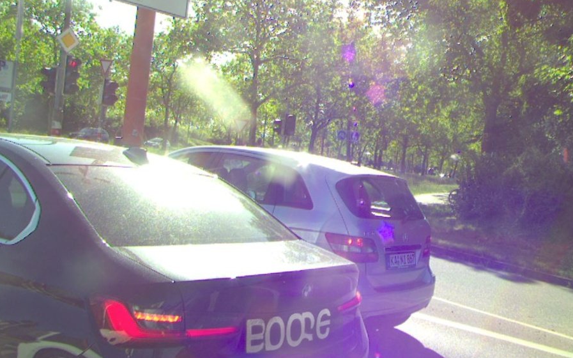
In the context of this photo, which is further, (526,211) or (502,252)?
(526,211)

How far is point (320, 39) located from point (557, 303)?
25.4 metres

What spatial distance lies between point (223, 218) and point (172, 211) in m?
0.39

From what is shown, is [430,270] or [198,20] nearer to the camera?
[430,270]

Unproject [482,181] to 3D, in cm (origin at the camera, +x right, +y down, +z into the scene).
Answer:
(586, 8, 1823)

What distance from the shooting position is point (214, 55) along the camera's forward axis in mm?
34047

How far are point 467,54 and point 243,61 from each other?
14.6 m

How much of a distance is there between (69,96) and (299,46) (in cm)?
2153

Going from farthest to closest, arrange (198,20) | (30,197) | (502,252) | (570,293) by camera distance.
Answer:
(198,20), (502,252), (570,293), (30,197)

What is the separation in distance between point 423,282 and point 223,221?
3.02 meters

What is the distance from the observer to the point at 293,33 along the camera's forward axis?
33.0 m

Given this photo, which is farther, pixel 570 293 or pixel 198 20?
pixel 198 20

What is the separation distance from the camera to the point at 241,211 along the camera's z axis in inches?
133

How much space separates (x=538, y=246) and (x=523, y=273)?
107 inches

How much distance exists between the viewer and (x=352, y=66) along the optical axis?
32.0 m

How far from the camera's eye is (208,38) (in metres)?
33.8

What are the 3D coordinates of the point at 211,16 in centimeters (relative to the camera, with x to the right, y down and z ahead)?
(-400, -855, 3497)

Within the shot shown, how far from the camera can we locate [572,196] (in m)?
15.0

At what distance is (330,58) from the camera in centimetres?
3557

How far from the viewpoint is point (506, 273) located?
38.0 ft

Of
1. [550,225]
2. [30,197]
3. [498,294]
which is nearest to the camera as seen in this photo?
[30,197]

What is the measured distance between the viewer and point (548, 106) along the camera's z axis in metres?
14.8

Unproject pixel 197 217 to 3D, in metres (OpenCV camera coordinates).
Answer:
(-0.43, 0.18, 3.20)
